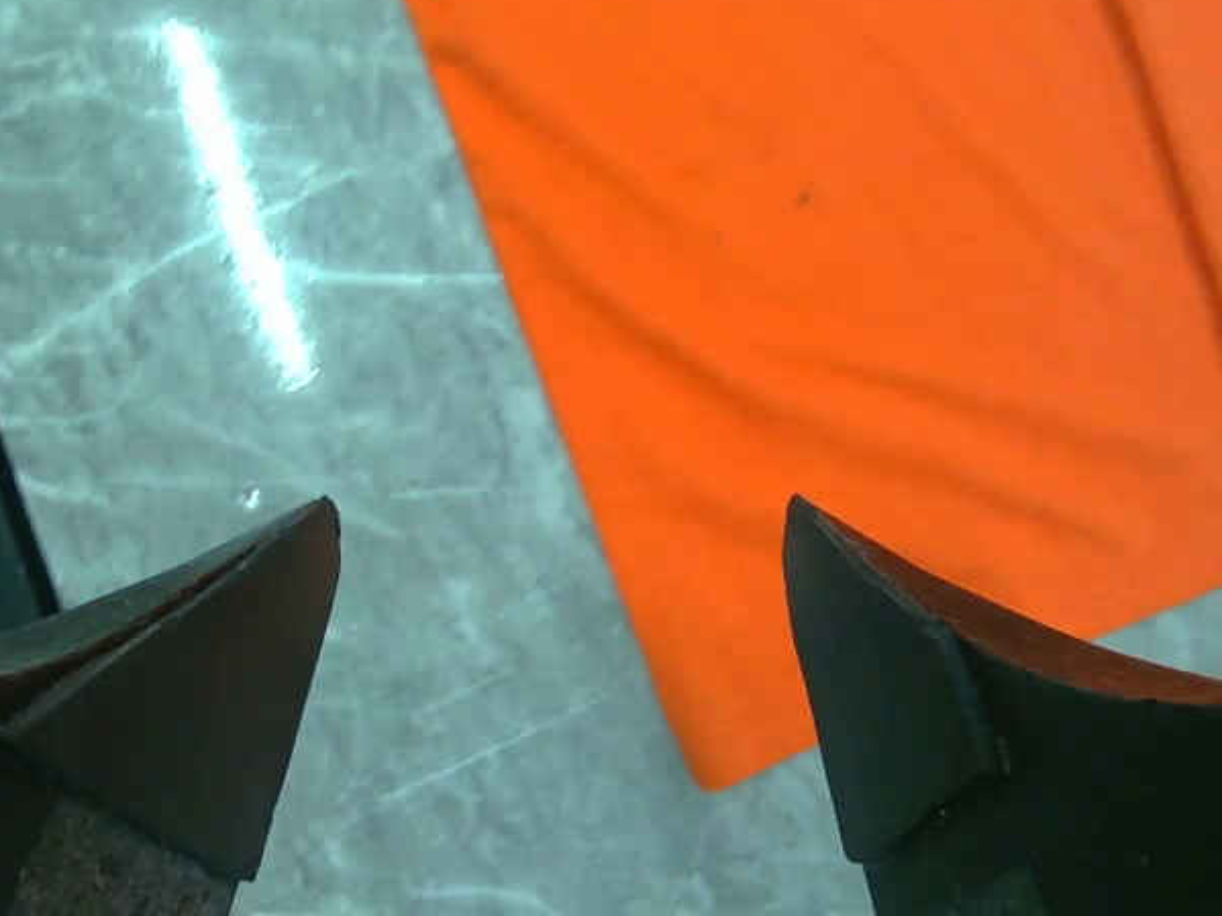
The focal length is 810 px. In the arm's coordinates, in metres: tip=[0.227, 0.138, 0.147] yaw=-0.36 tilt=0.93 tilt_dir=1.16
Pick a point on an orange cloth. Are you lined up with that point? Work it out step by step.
Orange cloth: pixel (851, 213)
Where the gripper would land if lowered straight down: (548, 495)
Error right in the image ≈ 0.111 m
Error up in the image ≈ 0.104 m
Image right, in the arm's axes = (cos(yaw), sin(yaw)) = (cos(-0.36), sin(-0.36)) = (0.936, -0.352)
Image up, in the arm's axes = (-sin(yaw), cos(yaw)) = (0.352, 0.936)
Move = error right × image right + error up × image up = 0.111 × (0.936, -0.352) + 0.104 × (0.352, 0.936) = (0.141, 0.058) m
New position = tip + move = (0.227, 0.138) + (0.141, 0.058) = (0.368, 0.196) m
Length of the move = √(0.141² + 0.058²) = 0.152 m
Lined up (within 0.02 m)? 0.152 ≥ 0.02, so no
